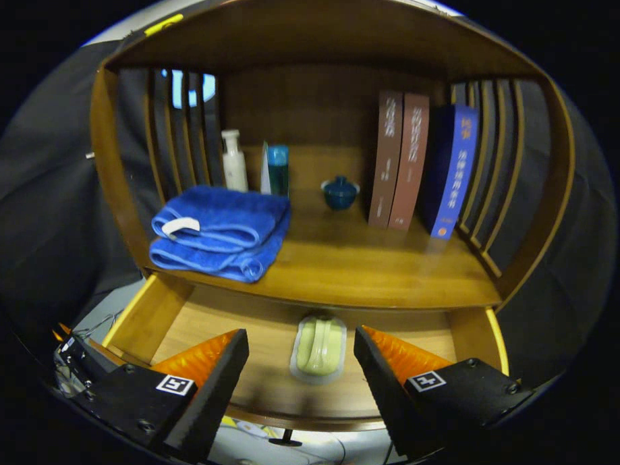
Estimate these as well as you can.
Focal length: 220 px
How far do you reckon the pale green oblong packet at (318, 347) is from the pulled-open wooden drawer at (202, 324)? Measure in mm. 194
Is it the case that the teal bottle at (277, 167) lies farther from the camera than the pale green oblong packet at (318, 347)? Yes
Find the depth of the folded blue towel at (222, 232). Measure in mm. 265
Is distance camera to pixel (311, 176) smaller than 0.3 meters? No
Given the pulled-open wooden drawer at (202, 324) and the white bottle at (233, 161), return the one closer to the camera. pulled-open wooden drawer
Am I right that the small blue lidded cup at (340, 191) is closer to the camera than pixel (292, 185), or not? Yes
